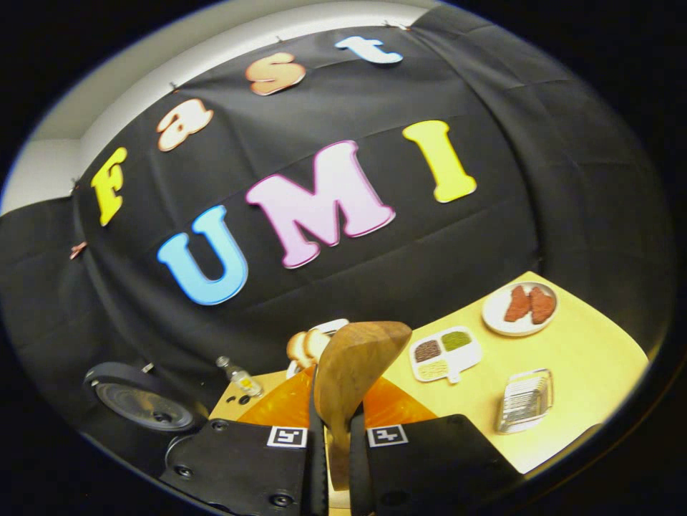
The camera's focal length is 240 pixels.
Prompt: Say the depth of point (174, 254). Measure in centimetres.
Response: 63.7cm

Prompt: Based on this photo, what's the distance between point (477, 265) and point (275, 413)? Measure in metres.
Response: 0.826m

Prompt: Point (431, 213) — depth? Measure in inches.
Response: 26.4in

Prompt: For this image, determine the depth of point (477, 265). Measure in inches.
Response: 28.4in

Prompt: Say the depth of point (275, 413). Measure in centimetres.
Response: 7.4cm

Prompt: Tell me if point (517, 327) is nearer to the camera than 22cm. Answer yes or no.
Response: No

